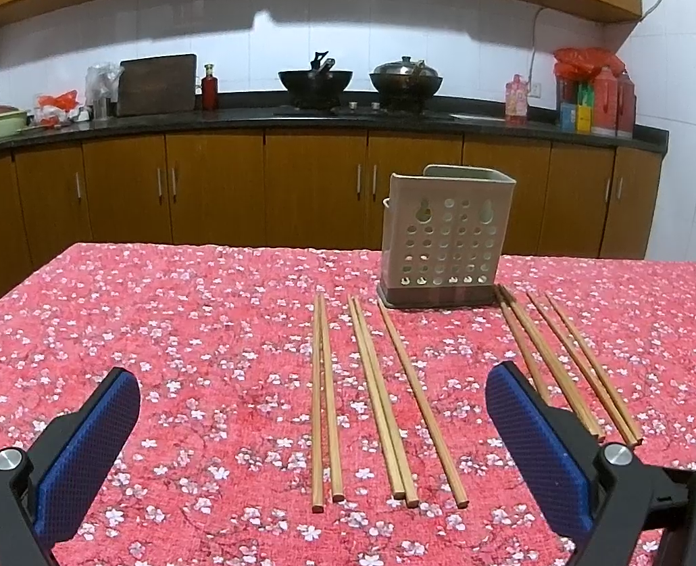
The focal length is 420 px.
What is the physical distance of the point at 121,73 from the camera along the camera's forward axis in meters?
1.671

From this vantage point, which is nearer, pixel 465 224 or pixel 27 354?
pixel 27 354

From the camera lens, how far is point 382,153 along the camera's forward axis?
58.91 inches

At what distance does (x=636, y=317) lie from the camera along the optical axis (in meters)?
0.436

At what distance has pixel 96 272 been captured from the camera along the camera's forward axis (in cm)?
47.5

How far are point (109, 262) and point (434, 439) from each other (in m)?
0.473

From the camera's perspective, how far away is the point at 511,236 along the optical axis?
5.567ft

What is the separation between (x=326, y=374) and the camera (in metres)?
0.332

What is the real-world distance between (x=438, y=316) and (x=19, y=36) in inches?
104.42

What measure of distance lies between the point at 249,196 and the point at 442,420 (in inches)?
53.70

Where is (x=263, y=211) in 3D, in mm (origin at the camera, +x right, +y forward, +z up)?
(-318, 1544, 271)

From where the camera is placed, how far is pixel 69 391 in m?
0.276

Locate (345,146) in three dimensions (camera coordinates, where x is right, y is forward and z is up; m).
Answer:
(-0.004, 1.471, 0.498)

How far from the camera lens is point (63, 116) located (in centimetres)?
164.6

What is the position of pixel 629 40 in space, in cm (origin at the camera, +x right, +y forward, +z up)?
(163.6, 165.1, 130.0)

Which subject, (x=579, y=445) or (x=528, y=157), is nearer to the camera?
(x=579, y=445)

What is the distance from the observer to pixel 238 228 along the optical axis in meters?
1.561

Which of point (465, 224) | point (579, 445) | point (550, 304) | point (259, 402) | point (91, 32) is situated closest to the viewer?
point (579, 445)

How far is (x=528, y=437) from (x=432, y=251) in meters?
0.343

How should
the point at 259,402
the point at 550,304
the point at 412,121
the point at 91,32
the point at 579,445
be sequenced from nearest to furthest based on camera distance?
1. the point at 579,445
2. the point at 259,402
3. the point at 550,304
4. the point at 412,121
5. the point at 91,32

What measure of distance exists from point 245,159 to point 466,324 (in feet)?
4.084

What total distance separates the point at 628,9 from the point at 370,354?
2363mm

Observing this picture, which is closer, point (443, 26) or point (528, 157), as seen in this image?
point (528, 157)
